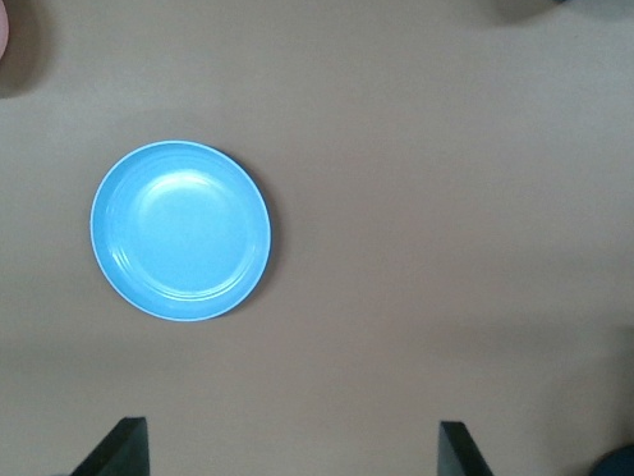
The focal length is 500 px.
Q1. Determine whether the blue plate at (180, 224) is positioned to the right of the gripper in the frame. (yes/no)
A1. no

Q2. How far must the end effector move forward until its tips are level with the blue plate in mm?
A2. 402 mm

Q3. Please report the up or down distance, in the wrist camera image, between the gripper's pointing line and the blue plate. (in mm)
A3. 46 mm up

